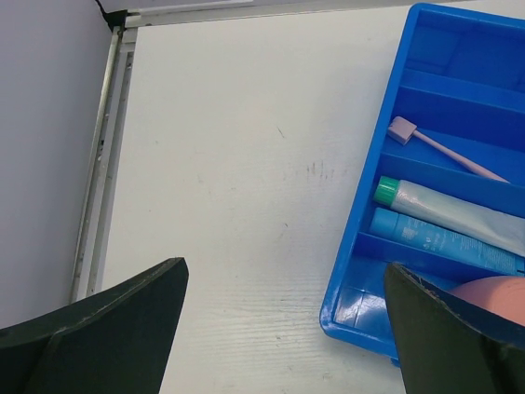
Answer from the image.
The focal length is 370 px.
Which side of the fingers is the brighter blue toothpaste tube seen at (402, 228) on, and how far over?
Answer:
10.3cm to the right
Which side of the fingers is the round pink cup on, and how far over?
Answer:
15.5cm to the right
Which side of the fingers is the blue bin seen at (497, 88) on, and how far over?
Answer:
23.4cm to the right
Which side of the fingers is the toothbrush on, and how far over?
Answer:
11.7cm to the right
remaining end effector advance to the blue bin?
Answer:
Approximately 31.4cm
